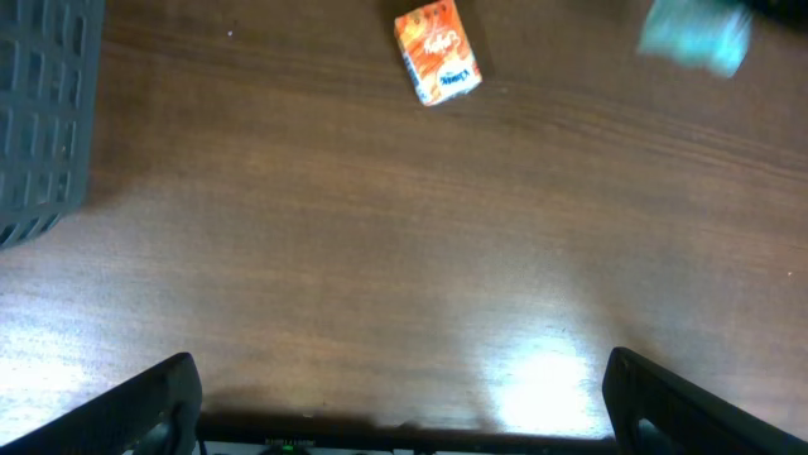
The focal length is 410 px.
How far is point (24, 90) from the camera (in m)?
0.24
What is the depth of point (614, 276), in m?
0.43
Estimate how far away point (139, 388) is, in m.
0.08
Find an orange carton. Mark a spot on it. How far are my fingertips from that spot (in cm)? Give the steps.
Where the fingertips would meet: pixel (400, 373), depth: about 9.5 cm
Orange carton: pixel (431, 33), depth: about 33.9 cm
Forward = object depth - fingertip depth = 33.9 - 9.5 = 24.4 cm
Right of the fingertips: about 2.3 cm
Down from the fingertips: about -19.5 cm
Total distance = sqrt(forward^2 + right^2 + down^2) = sqrt(24.4^2 + 2.3^2 + (-19.5)^2) = 31.3 cm
